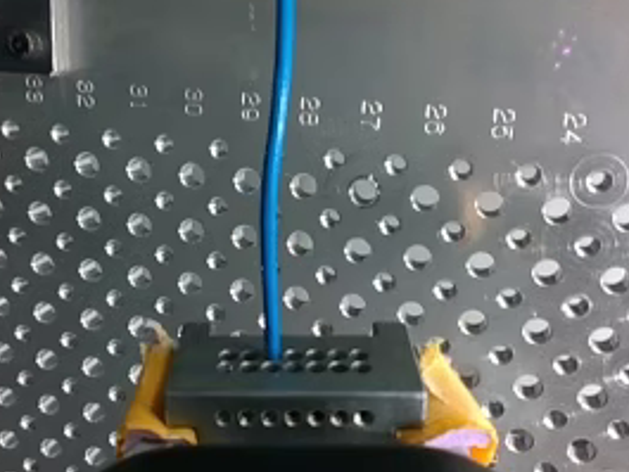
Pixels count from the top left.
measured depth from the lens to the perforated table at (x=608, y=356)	232 millimeters
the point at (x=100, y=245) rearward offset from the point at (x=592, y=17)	51 millimeters
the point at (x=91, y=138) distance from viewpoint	252 millimeters
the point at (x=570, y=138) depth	219 millimeters
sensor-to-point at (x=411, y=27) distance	221 millimeters
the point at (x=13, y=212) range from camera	265 millimeters
